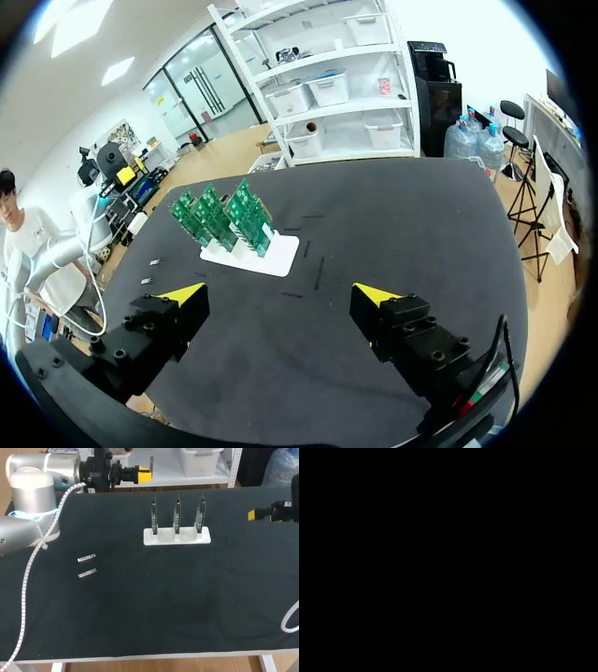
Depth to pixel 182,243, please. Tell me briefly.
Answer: Estimated at 0.491 m.
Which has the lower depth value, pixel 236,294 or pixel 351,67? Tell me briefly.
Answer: That's pixel 236,294.
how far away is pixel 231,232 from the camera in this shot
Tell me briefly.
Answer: Close to 0.361 m.
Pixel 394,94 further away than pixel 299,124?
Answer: no
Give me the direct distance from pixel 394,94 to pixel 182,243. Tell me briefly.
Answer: They're about 1.605 m apart.
